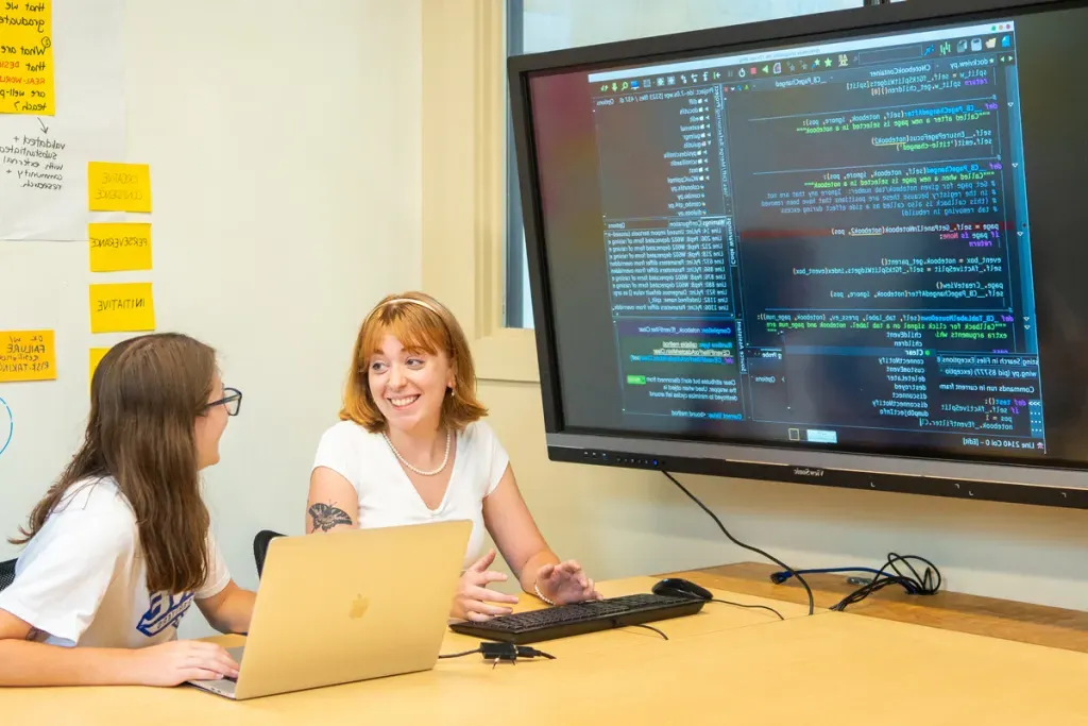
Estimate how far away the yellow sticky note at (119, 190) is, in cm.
262.1
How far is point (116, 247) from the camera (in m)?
2.63
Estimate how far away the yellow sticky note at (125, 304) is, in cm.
263.9
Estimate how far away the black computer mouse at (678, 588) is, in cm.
212.5
